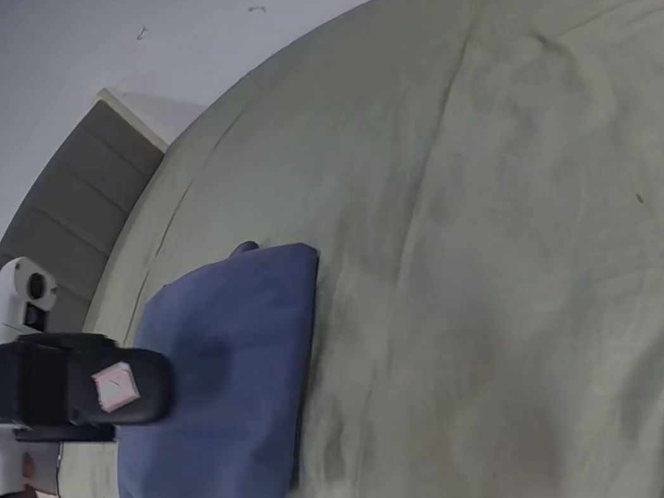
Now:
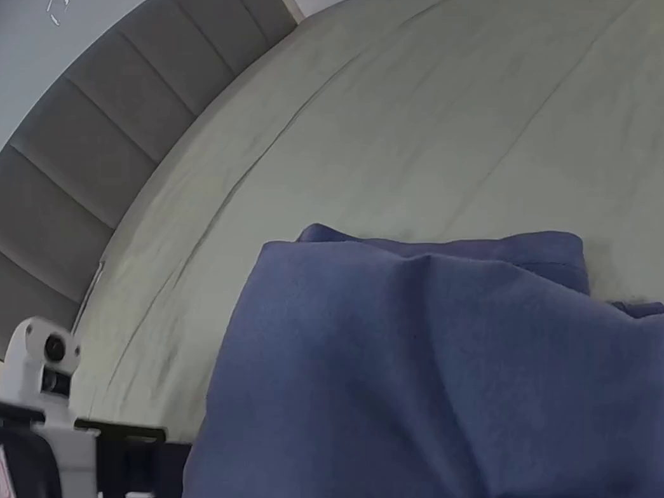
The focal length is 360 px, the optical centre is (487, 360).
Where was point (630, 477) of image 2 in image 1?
[250, 318]
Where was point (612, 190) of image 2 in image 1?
[280, 207]
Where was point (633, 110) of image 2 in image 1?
[304, 153]
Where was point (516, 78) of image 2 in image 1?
[259, 164]
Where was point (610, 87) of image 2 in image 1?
[299, 144]
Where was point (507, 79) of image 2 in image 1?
[255, 167]
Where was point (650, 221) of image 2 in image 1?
[291, 212]
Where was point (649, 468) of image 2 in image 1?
[255, 310]
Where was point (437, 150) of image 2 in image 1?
[221, 227]
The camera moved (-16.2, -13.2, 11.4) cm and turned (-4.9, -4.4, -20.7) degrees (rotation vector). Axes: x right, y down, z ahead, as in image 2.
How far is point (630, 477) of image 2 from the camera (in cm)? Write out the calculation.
Same point in image 1: (250, 318)
Lens distortion: too large to triangulate
Depth by eye ≈ 9.9 cm
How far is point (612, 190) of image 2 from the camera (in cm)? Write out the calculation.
Same point in image 1: (280, 207)
Lens distortion: too large to triangulate
Depth by eye ≈ 15.6 cm
